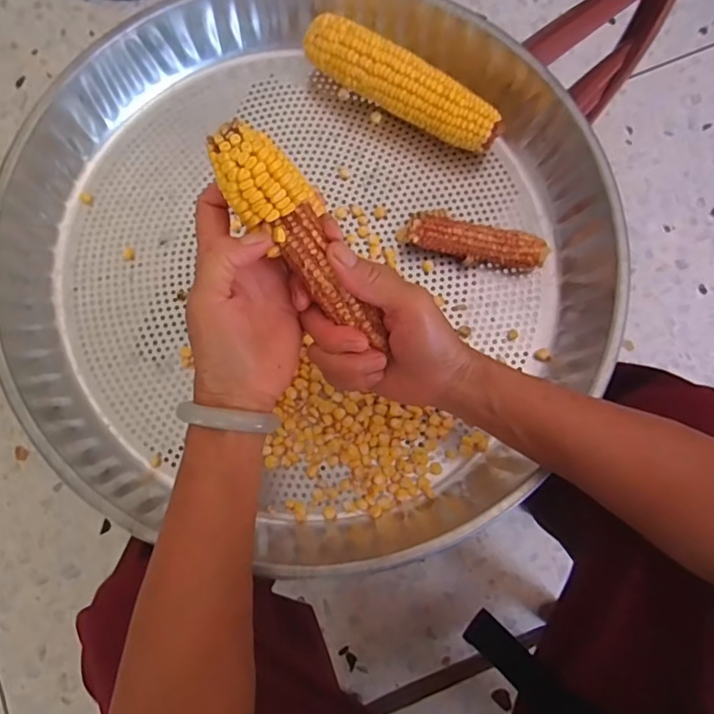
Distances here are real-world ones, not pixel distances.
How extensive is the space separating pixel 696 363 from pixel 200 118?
844mm

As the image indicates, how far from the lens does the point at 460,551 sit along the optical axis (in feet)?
2.565

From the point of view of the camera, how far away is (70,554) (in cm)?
75.0

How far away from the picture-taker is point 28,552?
742 mm

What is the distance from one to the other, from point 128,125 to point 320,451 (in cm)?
35.3

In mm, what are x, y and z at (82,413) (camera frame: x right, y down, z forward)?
(-226, 47, 405)

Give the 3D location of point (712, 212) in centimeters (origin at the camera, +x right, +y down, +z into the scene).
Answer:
(61.7, -25.1, 94.4)

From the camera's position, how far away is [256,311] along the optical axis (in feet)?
1.022

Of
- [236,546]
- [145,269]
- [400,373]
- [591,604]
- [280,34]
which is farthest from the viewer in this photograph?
[280,34]

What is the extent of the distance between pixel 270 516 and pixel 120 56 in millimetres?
419

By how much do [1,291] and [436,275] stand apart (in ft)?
1.189

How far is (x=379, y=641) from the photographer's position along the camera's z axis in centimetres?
75.2

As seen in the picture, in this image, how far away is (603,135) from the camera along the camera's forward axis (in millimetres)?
972

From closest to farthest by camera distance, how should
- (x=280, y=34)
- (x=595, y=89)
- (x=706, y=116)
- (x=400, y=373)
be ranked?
(x=400, y=373) < (x=280, y=34) < (x=595, y=89) < (x=706, y=116)

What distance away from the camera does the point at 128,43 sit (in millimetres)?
443

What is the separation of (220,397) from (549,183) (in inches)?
14.27

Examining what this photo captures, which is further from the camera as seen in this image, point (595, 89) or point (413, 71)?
point (595, 89)

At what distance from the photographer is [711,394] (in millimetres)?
386

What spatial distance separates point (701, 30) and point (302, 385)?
45.01 inches

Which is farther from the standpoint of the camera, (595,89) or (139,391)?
(595,89)

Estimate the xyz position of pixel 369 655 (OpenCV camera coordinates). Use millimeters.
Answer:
(16, 441, 746)

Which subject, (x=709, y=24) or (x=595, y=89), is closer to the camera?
(x=595, y=89)

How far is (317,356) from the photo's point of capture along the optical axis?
0.331 meters
